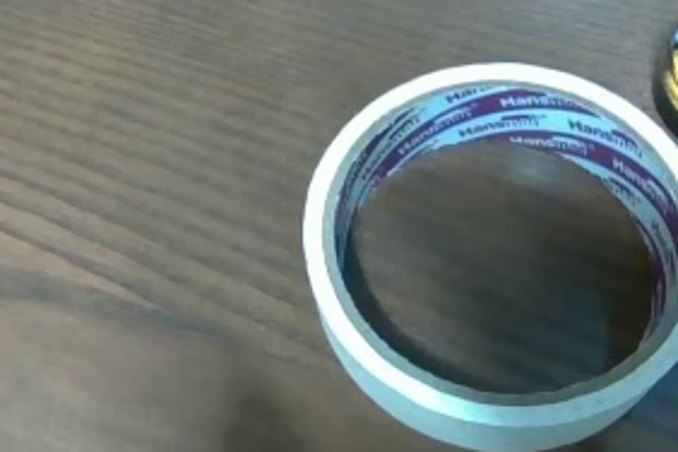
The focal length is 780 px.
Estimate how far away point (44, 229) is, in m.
0.212
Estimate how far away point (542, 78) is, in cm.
19.2
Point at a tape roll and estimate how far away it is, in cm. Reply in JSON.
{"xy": [525, 104], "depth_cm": 19.7}
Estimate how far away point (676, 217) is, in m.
0.173
